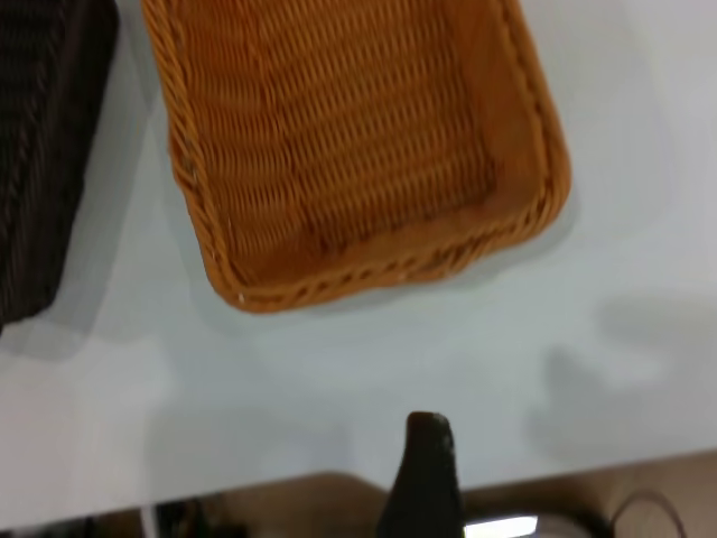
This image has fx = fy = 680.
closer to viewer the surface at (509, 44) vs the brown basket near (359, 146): The surface at (509, 44)
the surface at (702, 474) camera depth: 376 millimeters
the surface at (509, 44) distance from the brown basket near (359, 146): 130 millimeters
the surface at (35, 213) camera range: 423 millimeters
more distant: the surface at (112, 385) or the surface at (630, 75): The surface at (112, 385)
